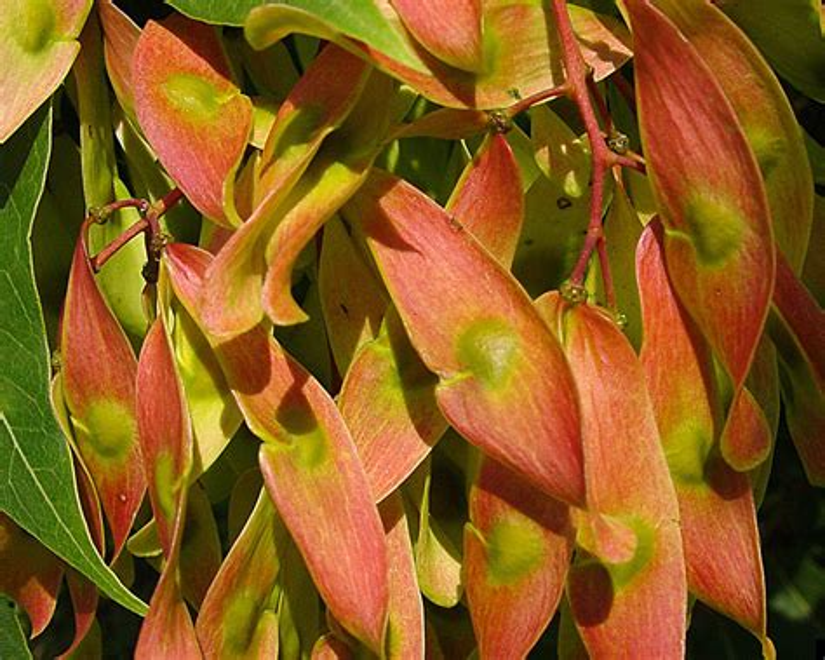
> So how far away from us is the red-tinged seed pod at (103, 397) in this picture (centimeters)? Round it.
28
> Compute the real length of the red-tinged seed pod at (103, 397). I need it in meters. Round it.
0.04
